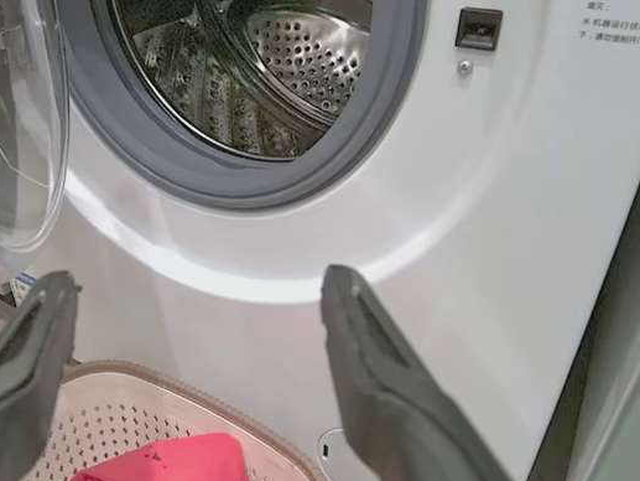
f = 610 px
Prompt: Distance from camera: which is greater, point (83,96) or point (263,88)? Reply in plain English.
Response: It's point (263,88).

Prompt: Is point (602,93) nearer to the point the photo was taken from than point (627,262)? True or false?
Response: True.

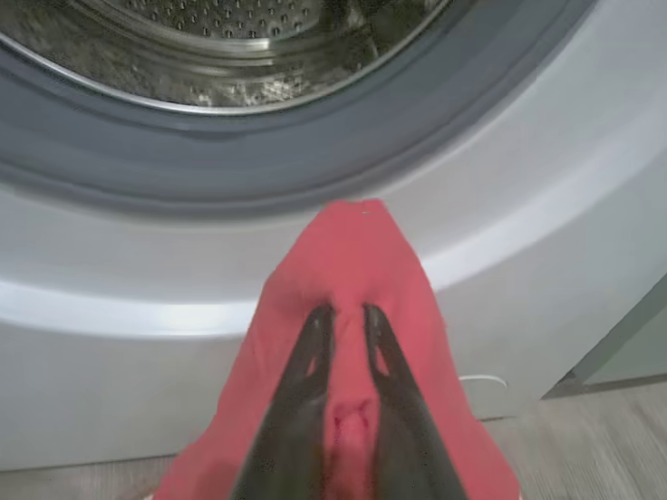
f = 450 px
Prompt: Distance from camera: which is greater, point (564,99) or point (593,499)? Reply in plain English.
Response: It's point (593,499).

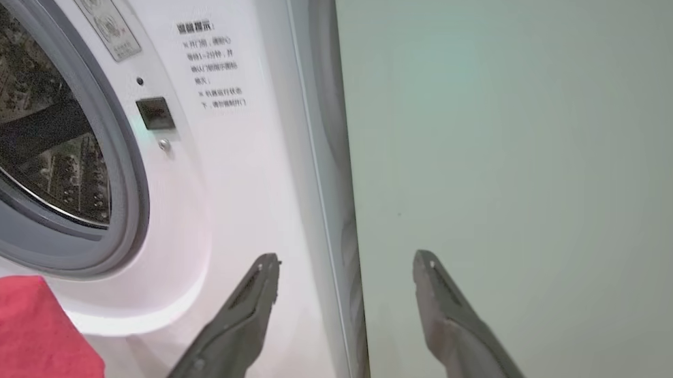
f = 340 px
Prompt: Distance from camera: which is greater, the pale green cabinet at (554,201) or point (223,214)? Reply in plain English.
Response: It's point (223,214).

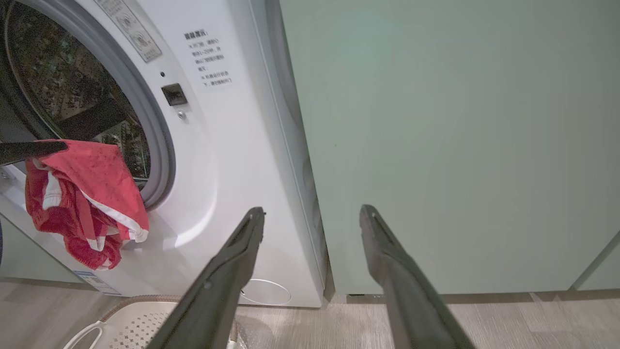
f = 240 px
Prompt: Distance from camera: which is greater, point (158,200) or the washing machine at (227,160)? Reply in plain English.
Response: It's point (158,200).

